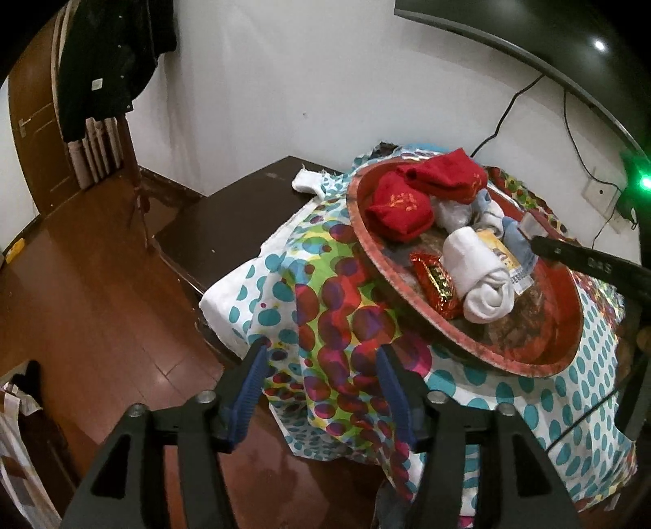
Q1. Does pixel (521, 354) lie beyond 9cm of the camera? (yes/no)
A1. yes

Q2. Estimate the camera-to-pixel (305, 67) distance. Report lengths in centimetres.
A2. roughly 47.8cm

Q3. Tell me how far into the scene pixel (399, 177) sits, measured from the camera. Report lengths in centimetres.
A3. roughly 24.3cm

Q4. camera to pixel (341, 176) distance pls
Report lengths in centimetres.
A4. roughly 57.7cm

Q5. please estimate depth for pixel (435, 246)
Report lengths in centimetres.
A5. roughly 24.8cm

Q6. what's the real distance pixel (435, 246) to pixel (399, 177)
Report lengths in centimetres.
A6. roughly 8.4cm

